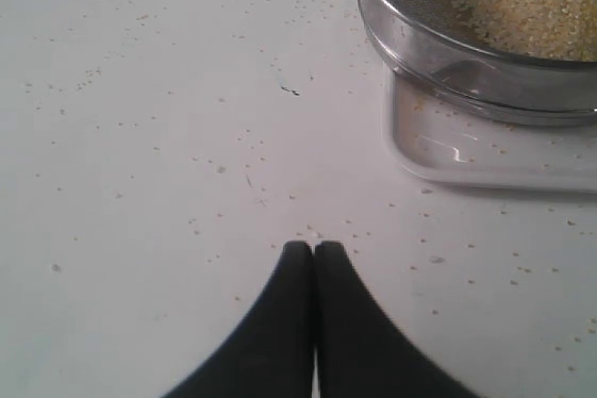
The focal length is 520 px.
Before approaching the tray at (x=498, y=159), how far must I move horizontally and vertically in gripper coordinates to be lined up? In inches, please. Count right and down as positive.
+3.9, +1.3
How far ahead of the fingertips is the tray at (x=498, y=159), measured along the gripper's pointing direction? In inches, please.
6.0
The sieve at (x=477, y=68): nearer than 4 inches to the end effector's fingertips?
No
